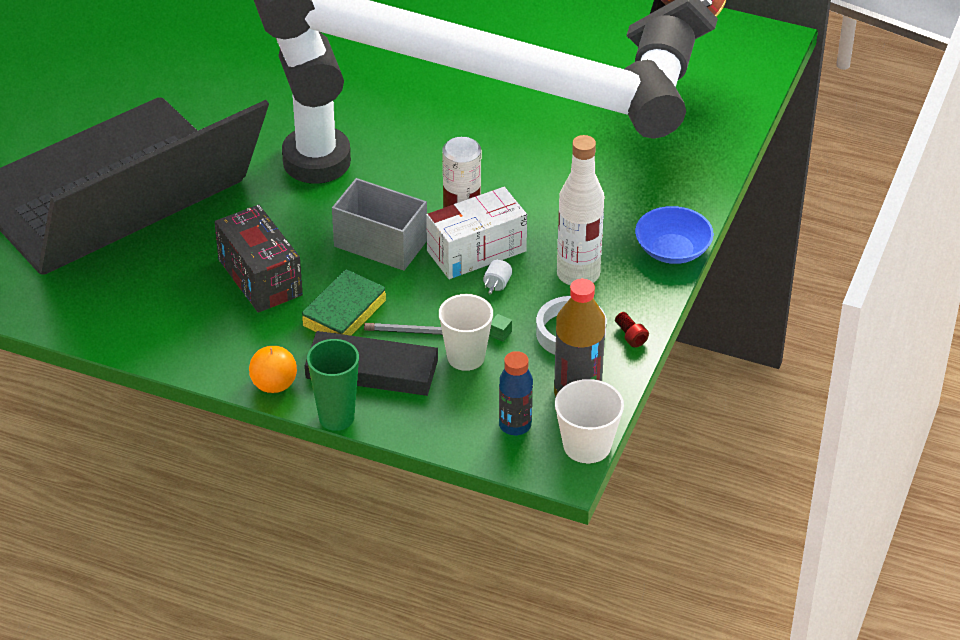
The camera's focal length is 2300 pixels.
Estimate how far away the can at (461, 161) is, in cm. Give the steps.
Actual span ≈ 8.9 cm
Edges: (461, 137), (461, 201)
Span in the image = 201 - 137 = 64 px
Distance = focal length × actual span / span in the image = 2300 × 8.9 / 64 = 319.8 cm
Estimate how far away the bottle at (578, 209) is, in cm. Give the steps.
Actual span ≈ 5.9 cm
Edges: (559, 209), (603, 211)
Span in the image = √((603 - 559)² + (211 - 209)²) = 44 px
Distance = focal length × actual span / span in the image = 2300 × 5.9 / 44 = 308.4 cm
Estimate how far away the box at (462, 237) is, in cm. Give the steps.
Actual span ≈ 14.6 cm
Edges: (427, 250), (526, 215)
Span in the image = √((526 - 427)² + (250 - 215)²) = 105 px
Distance = focal length × actual span / span in the image = 2300 × 14.6 / 105 = 319.8 cm
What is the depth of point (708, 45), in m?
3.522
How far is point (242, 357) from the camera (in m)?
3.040
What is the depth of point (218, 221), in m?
3.123
